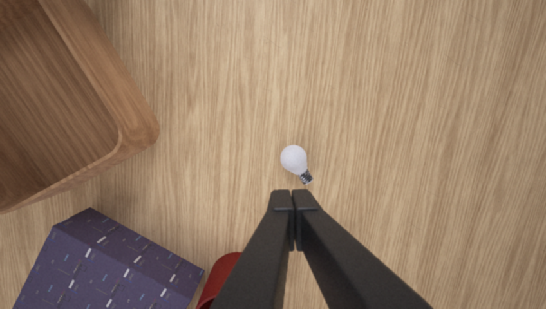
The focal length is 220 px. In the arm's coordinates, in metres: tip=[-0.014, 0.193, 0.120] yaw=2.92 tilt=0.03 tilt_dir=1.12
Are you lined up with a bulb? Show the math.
Bulb: pixel (296, 163)
Where the gripper would land: (282, 160)
Error right in the picture ≈ 0.017 m
Error up in the picture ≈ -0.002 m
Picture right, in the arm's axes = (cos(yaw), sin(yaw)) = (cos(2.92), sin(2.92)) = (-0.976, 0.220)
Picture up, in the arm's axes = (-sin(yaw), cos(yaw)) = (-0.220, -0.976)
Move = error right × picture right + error up × picture up = 0.017 × (-0.976, 0.220) + (-0.002) × (-0.220, -0.976) = (-0.016, 0.006) m
New position = tip + move = (-0.014, 0.193) + (-0.016, 0.006) = (-0.030, 0.199) m
Distance to move = √((-0.016)² + 0.006²) = 0.017 m
Lined up (within 0.02 m)? 0.017 < 0.02, so yes
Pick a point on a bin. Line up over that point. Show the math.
Bin: pixel (62, 102)
Where the gripper would land: (282, 160)
Error right in the picture ≈ -0.287 m
Error up in the picture ≈ 0.078 m
Picture right, in the arm's axes = (cos(yaw), sin(yaw)) = (cos(2.92), sin(2.92)) = (-0.976, 0.220)
Picture up, in the arm's axes = (-sin(yaw), cos(yaw)) = (-0.220, -0.976)
Move = error right × picture right + error up × picture up = -0.287 × (-0.976, 0.220) + 0.078 × (-0.220, -0.976) = (0.263, -0.139) m
New position = tip + move = (-0.014, 0.193) + (0.263, -0.139) = (0.249, 0.054) m
Distance to move = √(0.263² + (-0.139)²) = 0.297 m
Lined up to begin with (within 0.02 m)? 0.297 ≥ 0.02, so no
